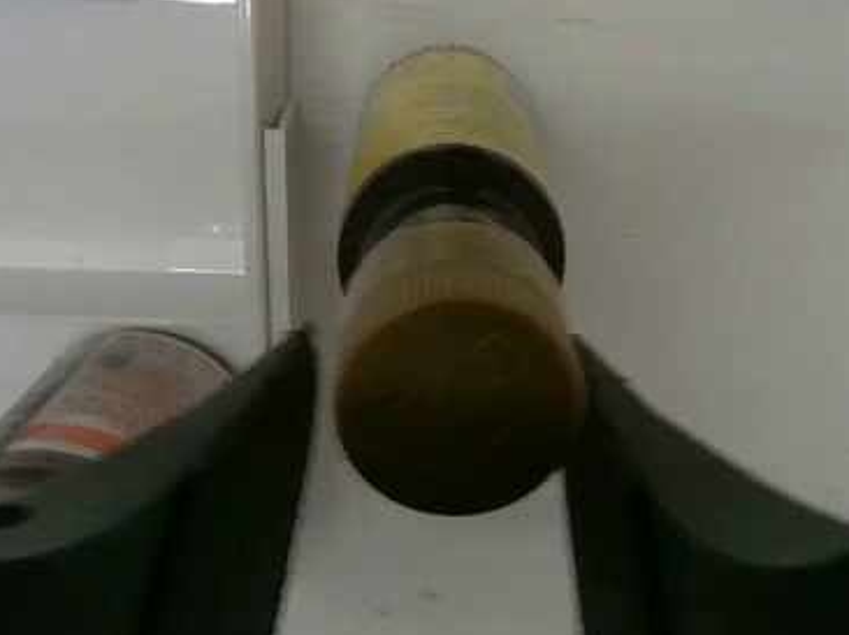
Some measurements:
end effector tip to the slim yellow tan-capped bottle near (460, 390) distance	4.9 cm
